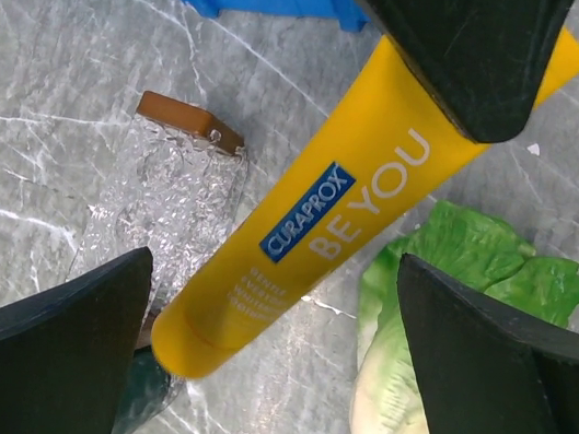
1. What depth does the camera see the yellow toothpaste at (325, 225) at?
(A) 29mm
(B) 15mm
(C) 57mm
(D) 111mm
(D)
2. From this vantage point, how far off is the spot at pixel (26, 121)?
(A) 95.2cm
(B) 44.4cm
(B)
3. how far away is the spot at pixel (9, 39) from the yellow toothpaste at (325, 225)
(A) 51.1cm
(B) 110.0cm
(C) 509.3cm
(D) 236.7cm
(A)
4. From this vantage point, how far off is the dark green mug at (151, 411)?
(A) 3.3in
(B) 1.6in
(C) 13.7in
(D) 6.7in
(C)
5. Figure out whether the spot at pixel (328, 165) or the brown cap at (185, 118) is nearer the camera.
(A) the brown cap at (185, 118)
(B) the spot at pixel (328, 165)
(B)
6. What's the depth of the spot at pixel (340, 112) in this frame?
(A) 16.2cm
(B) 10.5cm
(B)
